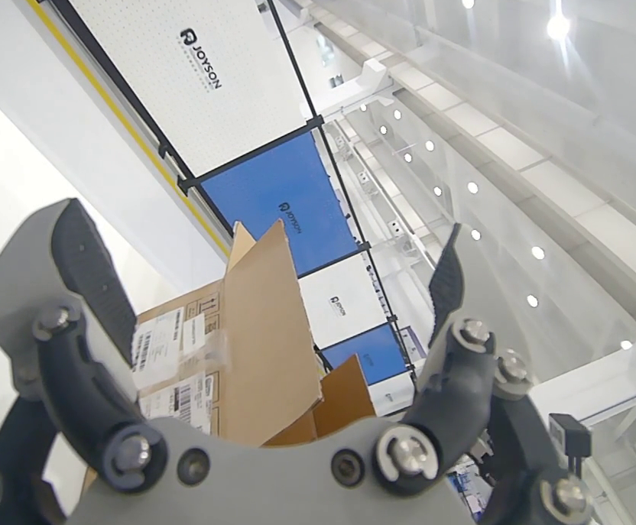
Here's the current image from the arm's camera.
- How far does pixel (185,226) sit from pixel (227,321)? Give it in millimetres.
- ~2249 mm
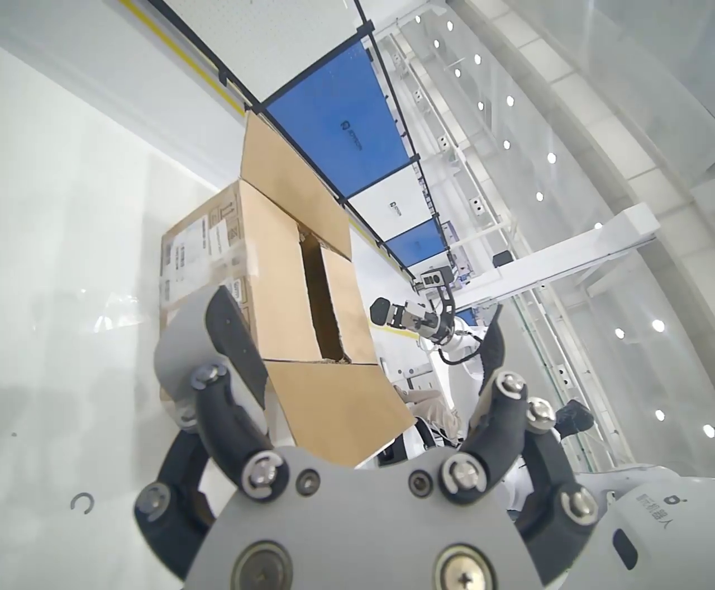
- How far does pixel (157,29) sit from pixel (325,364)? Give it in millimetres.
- ~2415 mm
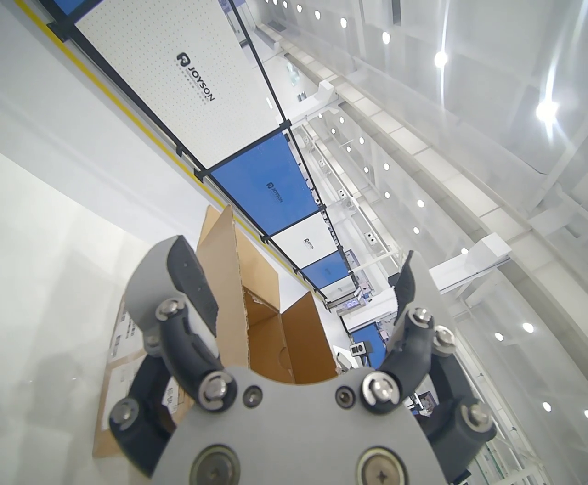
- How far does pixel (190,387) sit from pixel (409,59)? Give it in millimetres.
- ~10598 mm
